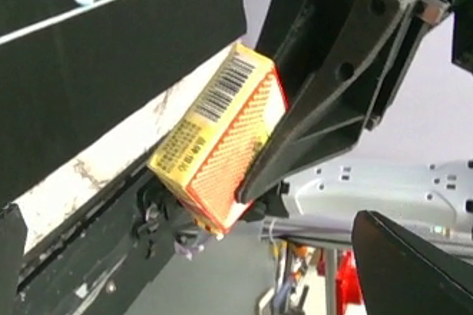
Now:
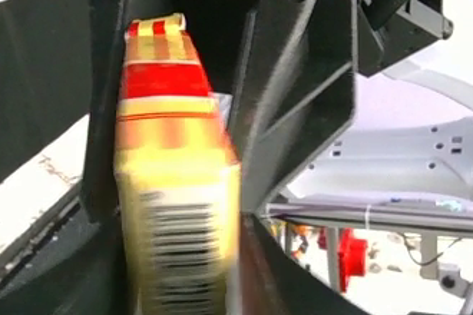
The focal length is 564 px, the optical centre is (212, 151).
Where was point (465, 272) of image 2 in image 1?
hidden
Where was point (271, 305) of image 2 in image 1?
on the gripper
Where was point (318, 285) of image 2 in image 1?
on the gripper
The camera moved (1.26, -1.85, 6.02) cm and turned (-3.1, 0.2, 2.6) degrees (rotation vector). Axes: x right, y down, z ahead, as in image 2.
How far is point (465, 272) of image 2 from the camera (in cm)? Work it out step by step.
In image 1: hidden, so can't triangulate
Estimated depth ≈ 94.7 cm
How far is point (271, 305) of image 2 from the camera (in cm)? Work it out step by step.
In image 1: it moves with the camera, so can't triangulate
Estimated depth ≈ 8.5 cm
